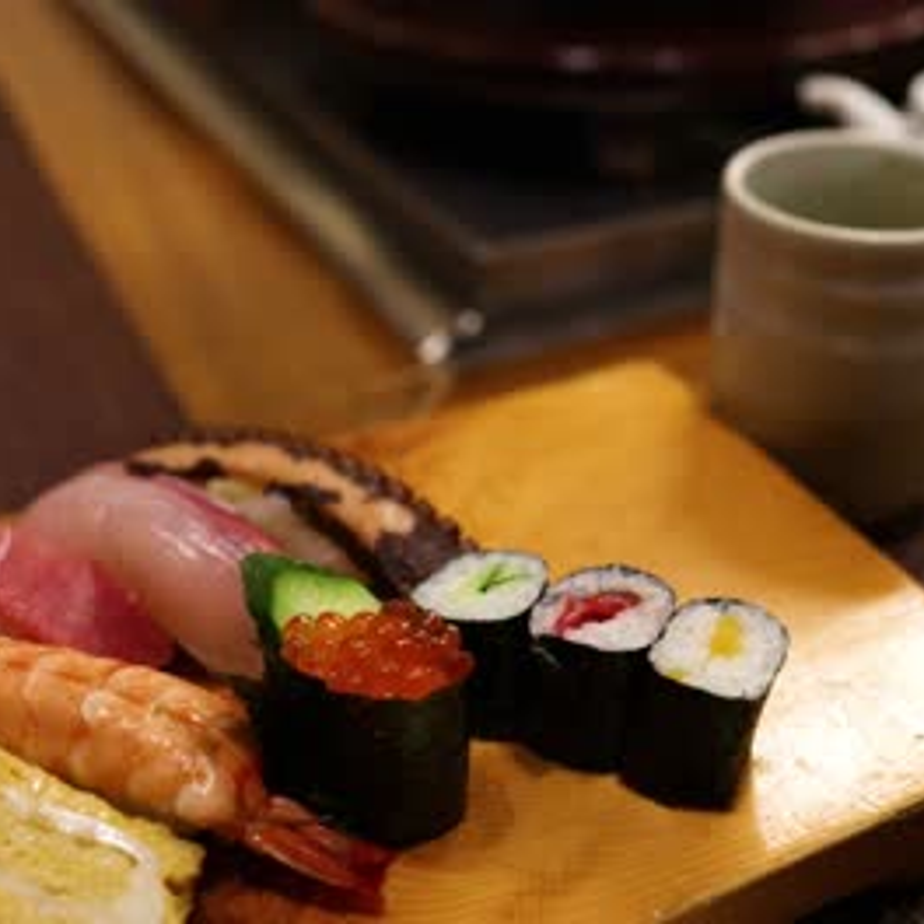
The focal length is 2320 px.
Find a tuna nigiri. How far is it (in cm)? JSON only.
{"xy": [15, 589], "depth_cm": 48.1}
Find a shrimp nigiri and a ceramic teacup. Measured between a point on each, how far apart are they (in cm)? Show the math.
Shrimp nigiri: pixel (145, 750), depth ≈ 43.6 cm
Ceramic teacup: pixel (855, 309), depth ≈ 53.9 cm
Offset in the image plane ≈ 16.9 cm
Depth offset = 53.9 − 43.6 = 10.3 cm
Straight-line distance = √(offset in the image plane² + depth offset²) = √(16.9² + 10.3²) = 19.8 cm
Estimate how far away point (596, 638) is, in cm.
45.9
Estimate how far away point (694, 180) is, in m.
0.74
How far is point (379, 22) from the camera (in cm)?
71.0
